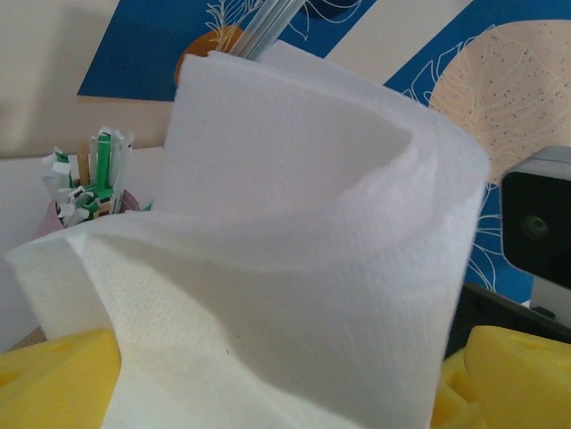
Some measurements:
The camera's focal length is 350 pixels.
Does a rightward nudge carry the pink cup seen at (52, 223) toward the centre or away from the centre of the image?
toward the centre
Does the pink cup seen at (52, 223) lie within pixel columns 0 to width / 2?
yes
